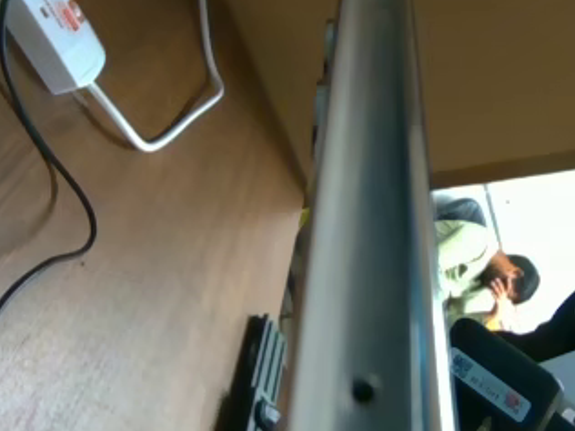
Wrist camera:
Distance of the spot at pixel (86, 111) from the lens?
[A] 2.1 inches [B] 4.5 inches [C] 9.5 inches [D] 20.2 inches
[D] 20.2 inches
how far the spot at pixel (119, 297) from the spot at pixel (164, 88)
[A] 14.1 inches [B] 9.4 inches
[B] 9.4 inches
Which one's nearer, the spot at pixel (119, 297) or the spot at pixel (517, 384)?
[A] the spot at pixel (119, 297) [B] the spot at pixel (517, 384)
[B] the spot at pixel (517, 384)
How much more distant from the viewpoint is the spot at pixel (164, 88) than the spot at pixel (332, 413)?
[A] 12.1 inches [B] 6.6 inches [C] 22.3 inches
[C] 22.3 inches
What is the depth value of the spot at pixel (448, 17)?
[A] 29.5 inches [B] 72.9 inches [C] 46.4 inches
[A] 29.5 inches
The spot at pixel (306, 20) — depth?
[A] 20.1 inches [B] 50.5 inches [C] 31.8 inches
[C] 31.8 inches
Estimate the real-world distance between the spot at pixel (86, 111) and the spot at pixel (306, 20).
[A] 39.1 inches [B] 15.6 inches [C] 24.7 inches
[B] 15.6 inches
